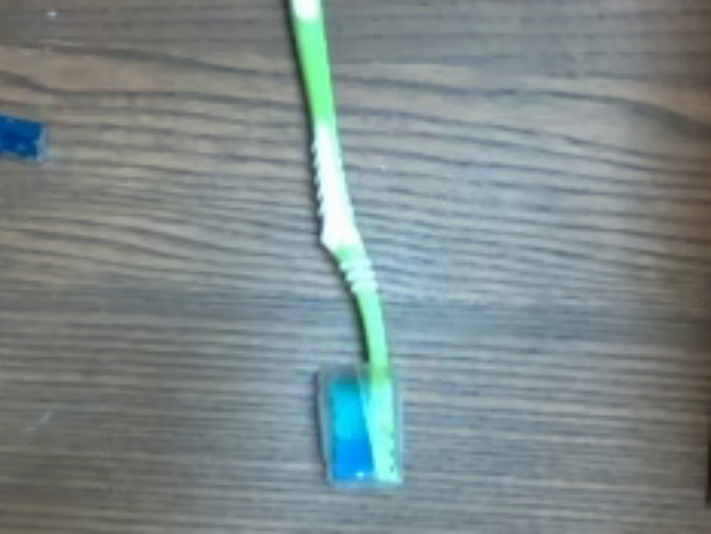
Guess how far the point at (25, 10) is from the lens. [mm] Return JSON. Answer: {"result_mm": 298}
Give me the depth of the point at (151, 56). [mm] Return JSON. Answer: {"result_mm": 301}
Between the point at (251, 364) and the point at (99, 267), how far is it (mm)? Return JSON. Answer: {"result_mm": 53}
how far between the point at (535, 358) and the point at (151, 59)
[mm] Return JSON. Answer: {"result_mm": 147}
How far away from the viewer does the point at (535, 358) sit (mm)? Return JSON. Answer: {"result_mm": 304}
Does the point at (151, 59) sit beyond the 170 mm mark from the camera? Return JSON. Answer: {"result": true}
